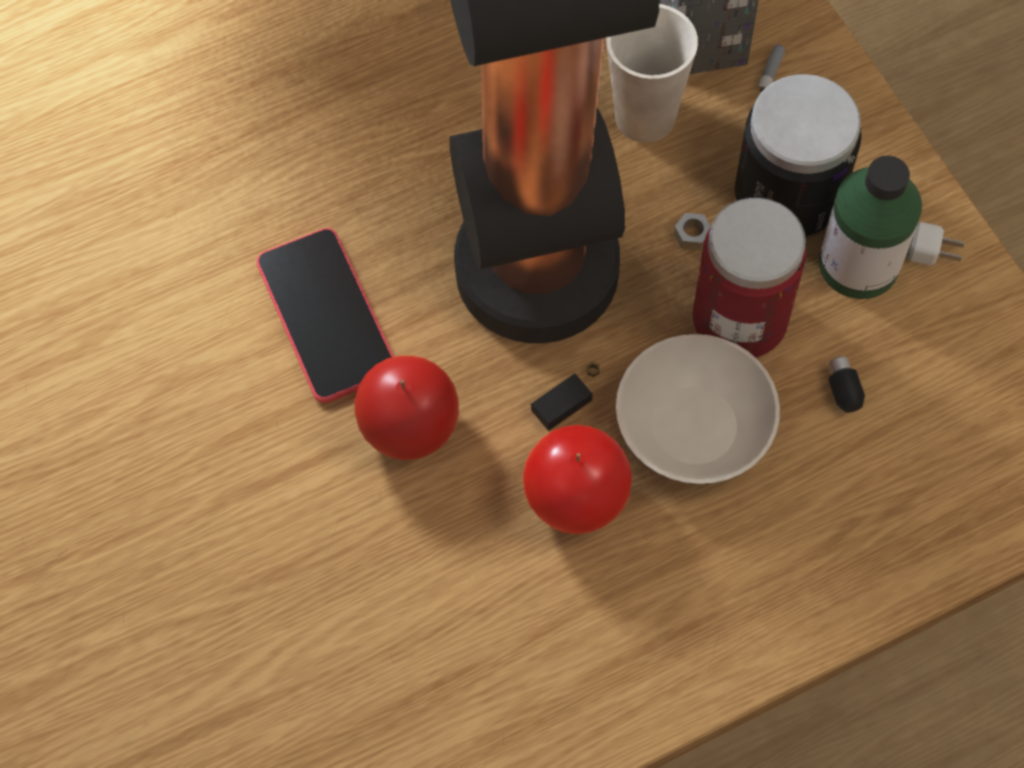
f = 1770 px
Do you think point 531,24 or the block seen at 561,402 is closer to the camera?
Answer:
Point 531,24 is nearer the lens.
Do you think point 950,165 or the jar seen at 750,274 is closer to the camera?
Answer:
The jar seen at 750,274 is nearer the lens.
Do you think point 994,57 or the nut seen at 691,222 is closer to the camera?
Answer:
The nut seen at 691,222 is nearer the lens.
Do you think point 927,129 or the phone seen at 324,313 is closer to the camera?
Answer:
The phone seen at 324,313 is nearer the lens.
